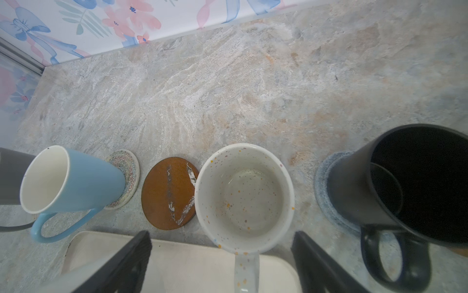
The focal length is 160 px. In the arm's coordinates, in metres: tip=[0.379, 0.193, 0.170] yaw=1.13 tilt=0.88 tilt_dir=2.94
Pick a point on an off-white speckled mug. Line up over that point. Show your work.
Off-white speckled mug: at (243, 198)
Where the gripper would land: (247, 226)
Error right in the picture ≈ -0.005 m
Error up in the picture ≈ 0.033 m
Picture right, in the arm's axes = (cos(yaw), sin(yaw)) = (cos(1.13), sin(1.13)) = (0.427, 0.904)
Picture up, in the arm's axes = (-sin(yaw), cos(yaw)) = (-0.904, 0.427)
Move = error right × picture right + error up × picture up = -0.005 × (0.427, 0.904) + 0.033 × (-0.904, 0.427) = (-0.032, 0.010) m
New position = tip + move = (0.379, 0.193) + (-0.032, 0.010) = (0.347, 0.203) m
Distance to move = √((-0.032)² + 0.010²) = 0.034 m
Lined up to begin with (within 0.02 m)? 0.034 ≥ 0.02, so no
